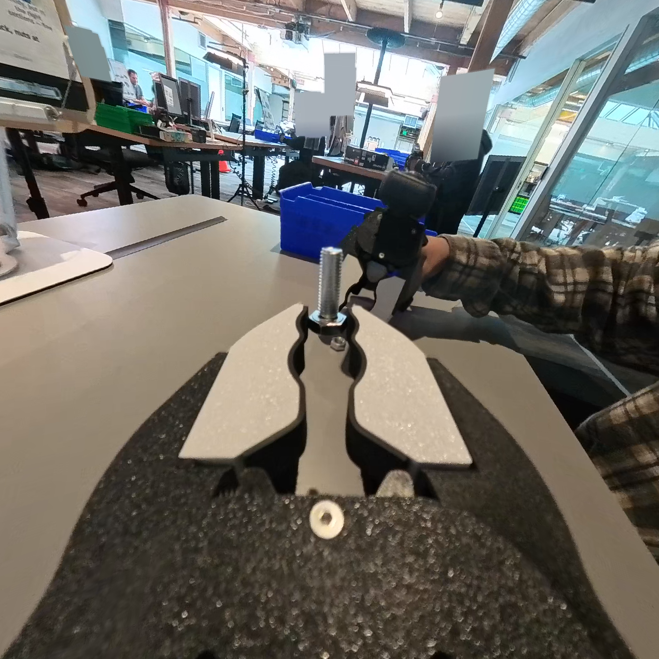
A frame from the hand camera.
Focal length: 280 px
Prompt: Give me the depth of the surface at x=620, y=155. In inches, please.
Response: 108.3

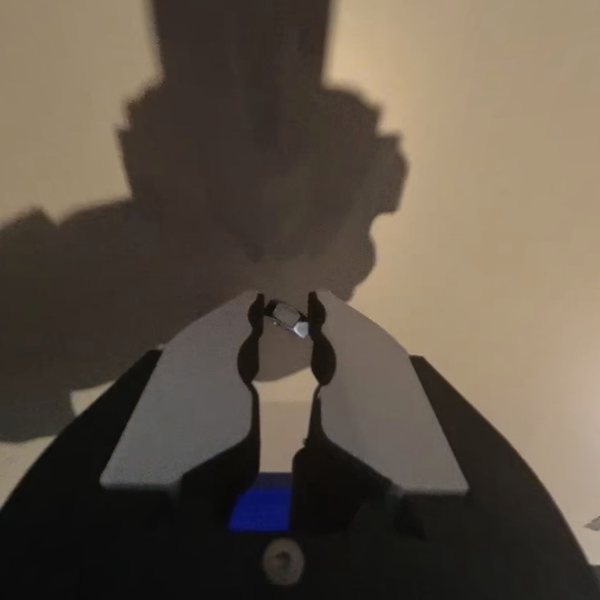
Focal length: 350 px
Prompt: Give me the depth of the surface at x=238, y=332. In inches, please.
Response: 4.0

